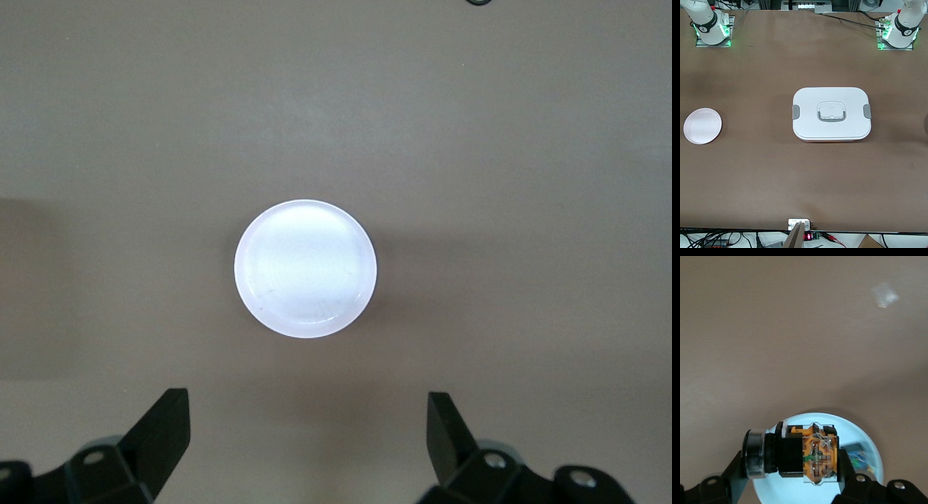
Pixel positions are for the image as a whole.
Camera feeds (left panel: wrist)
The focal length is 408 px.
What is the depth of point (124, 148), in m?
0.52
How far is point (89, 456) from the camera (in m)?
0.11
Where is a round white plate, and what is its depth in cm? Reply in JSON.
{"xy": [306, 269], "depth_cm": 54.0}
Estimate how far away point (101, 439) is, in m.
0.59
